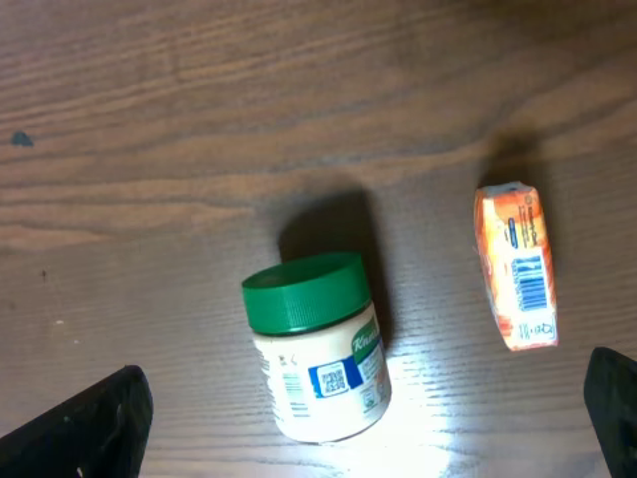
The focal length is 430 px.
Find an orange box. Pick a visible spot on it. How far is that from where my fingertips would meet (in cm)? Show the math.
Where the fingertips would meet: at (355, 395), depth: about 9.5 cm
Orange box: at (512, 240), depth: about 19.2 cm
Forward = object depth - fingertip depth = 19.2 - 9.5 = 9.7 cm
Right of the fingertips: about 7.0 cm
Down from the fingertips: about -3.3 cm
Straight-line distance = sqrt(forward^2 + right^2 + down^2) = sqrt(9.7^2 + 7.0^2 + (-3.3)^2) = 12.4 cm
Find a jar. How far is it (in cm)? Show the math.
Position in the image: (305, 296)
Opposite edges: (262, 363), (380, 333)
Size in pixels = sqrt((380 - 262)^2 + (363 - 333)^2) = 122 px
Physical size: about 6.1 cm
Distance = focal length * physical size / size in pixels = 430 * 6.1 / 122 = 21.5 cm
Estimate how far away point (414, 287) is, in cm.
25.7
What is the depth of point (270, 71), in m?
0.247
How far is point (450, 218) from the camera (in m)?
0.246
